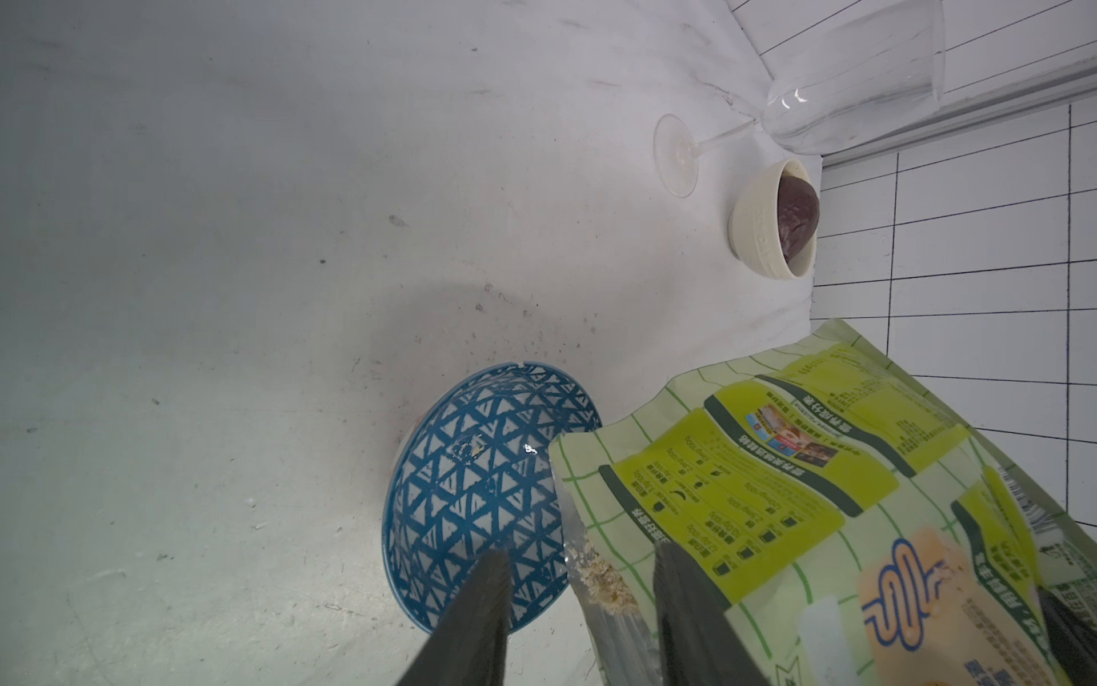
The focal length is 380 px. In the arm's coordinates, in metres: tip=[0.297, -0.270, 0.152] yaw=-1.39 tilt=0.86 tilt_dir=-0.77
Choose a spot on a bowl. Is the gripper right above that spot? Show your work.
Bowl: at (752, 222)
Spot straight below the gripper: (378, 449)
Gap right in the image ≈ 0.328 m
Gap up in the image ≈ 0.155 m
Image right, in the arm's axes = (cos(yaw), sin(yaw)) = (cos(-1.39), sin(-1.39)) = (0.180, -0.984)
Image up, in the arm's axes = (-sin(yaw), cos(yaw)) = (0.984, 0.180)
Move = gap right · image right + gap up · image up = 0.328 · (0.180, -0.984) + 0.155 · (0.984, 0.180) = (0.212, -0.295) m
Target = tip + move = (0.297, -0.270) + (0.212, -0.295) = (0.509, -0.565) m
Distance to move = √(0.212² + (-0.295)²) = 0.363 m
Lined up (within 0.02 m)? 0.363 ≥ 0.02, so no
